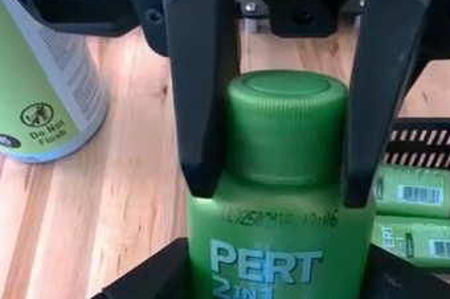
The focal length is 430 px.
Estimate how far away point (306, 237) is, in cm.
8.0
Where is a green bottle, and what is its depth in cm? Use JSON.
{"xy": [278, 240], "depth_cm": 8.0}
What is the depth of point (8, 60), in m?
0.27
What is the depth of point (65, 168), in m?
0.36
